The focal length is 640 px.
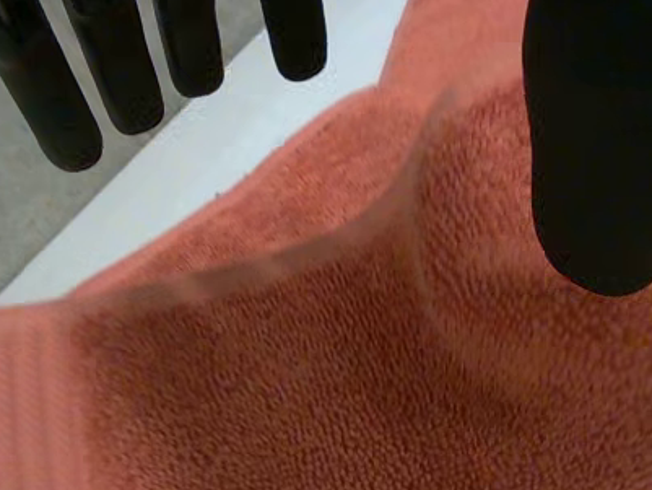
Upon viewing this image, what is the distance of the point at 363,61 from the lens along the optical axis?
424mm

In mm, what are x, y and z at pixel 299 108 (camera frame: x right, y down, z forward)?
(-18, -92, 427)

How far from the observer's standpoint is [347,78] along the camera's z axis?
1.367 feet

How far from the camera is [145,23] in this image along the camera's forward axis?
1.939 ft

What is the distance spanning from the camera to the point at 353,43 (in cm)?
46.2

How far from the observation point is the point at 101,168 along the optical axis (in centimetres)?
57.6

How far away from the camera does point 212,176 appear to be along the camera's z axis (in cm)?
43.3

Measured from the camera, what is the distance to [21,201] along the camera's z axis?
1.749ft

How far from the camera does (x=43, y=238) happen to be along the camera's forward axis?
0.548m

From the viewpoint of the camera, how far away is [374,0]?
50.7 cm

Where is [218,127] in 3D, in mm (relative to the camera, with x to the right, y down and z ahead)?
(-86, -94, 503)
